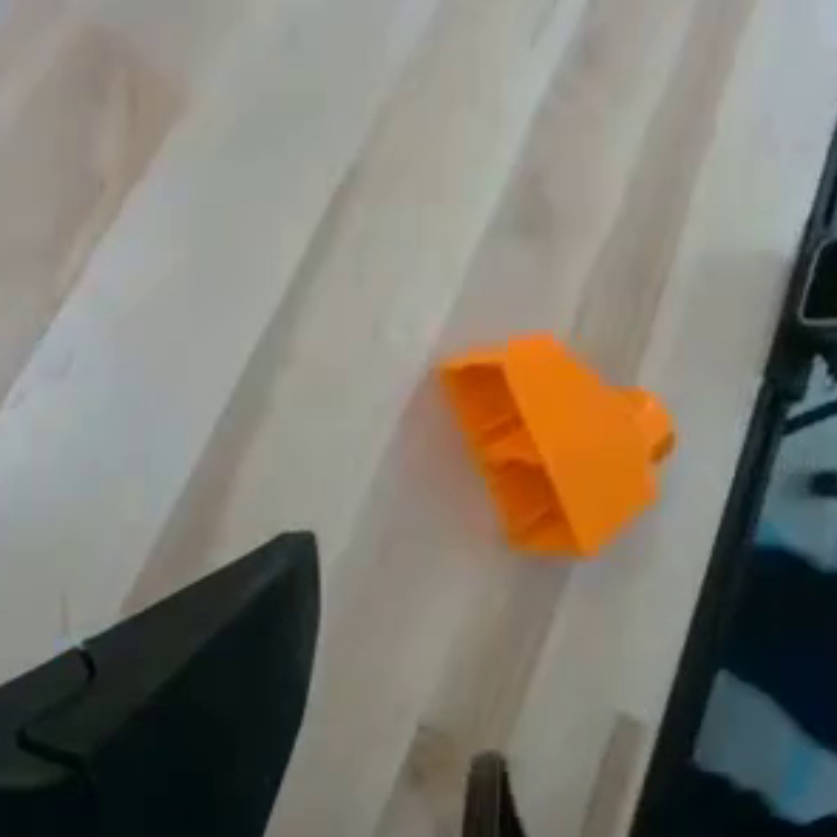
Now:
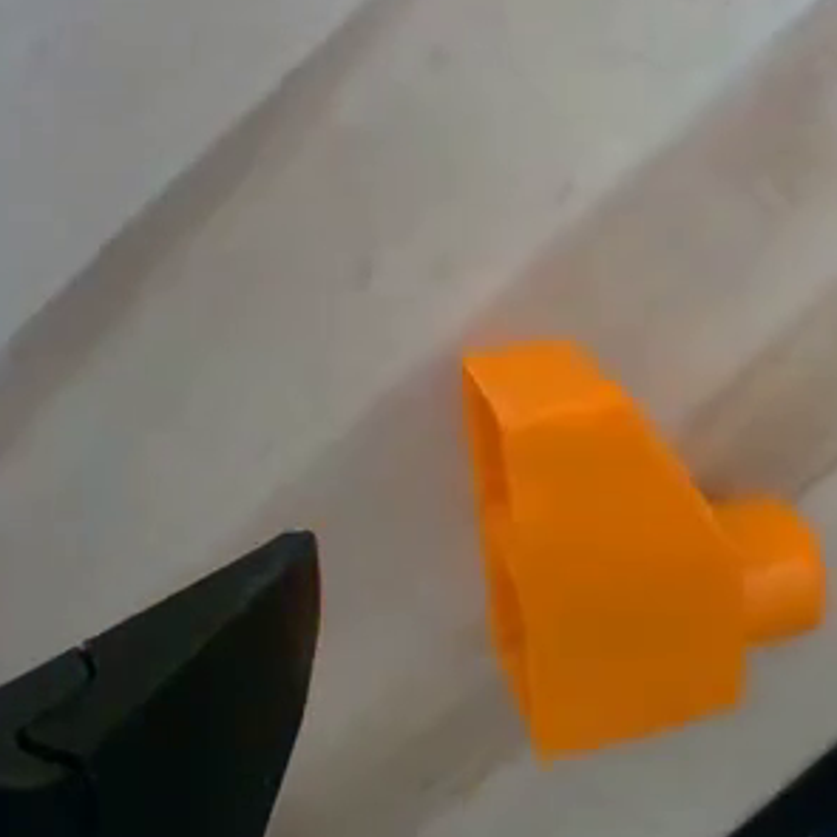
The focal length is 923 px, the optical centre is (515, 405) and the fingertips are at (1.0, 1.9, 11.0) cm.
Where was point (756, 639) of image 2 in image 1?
[652, 460]
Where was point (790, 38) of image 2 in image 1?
[521, 164]
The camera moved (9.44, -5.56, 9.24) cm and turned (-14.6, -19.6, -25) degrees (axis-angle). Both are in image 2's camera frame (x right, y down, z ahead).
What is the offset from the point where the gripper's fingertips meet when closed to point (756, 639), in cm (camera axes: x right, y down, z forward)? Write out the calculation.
In image 1: (652, 460)
Lens distortion: small
With the camera's turn undone = (652, 460) rotated by (14.6, 19.6, 25) degrees = (1012, 356)
Parallax in y = 356 - 639 = -283 px
Pixels from centre = 356 - 405 = -49 px
Depth = (focal length * move down - pixels from centre * move ahead) / parallax = (923 * (-5.56) - (-49) * 9.24) / (-283) = (-5131.88 - (-452.76)) / (-283) = -4679.12 / (-283) = 16.5 cm
Right of the camera = (x - centre x) * depth / focal length = (756 - 515) * 16.5 / 923 = 4.3 cm
Down from the camera = (y - centre y) * depth / focal length = (639 - 405) * 16.5 / 923 = 4.2 cm
Offset = (right, down, depth) - fingertips = (4.3, 4.2, 16.5) - (1.0, 1.9, 11.0) = (3.3, 2.3, 5.5) cm
Between the fingers? no
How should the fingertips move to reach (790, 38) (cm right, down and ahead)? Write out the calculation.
In image 1: (521, 164)
Lens distortion: small
With the camera's turn undone = (521, 164) rotated by (14.6, 19.6, 25) degrees = (1046, -33)
Parallax in x = 1046 - 790 = 256 px
Pixels from centre = 1046 - 515 = 531 px
Depth = (focal length * move right - pixels from centre * move ahead) / parallax = (923 * 9.44 - 531 * 9.24) / 256 = (8713.12 - 4906.44) / 256 = 3806.68 / 256 = 14.9 cm
Right of the camera = (x - centre x) * depth / focal length = (790 - 515) * 14.9 / 923 = 4.4 cm
Down from the camera = (y - centre y) * depth / focal length = (38 - 405) * 14.9 / 923 = -5.9 cm
Offset = (right, down, depth) - fingertips = (4.4, -5.9, 14.9) - (1.0, 1.9, 11.0) = (3.4, -7.8, 3.9) cm
Between the fingers? no
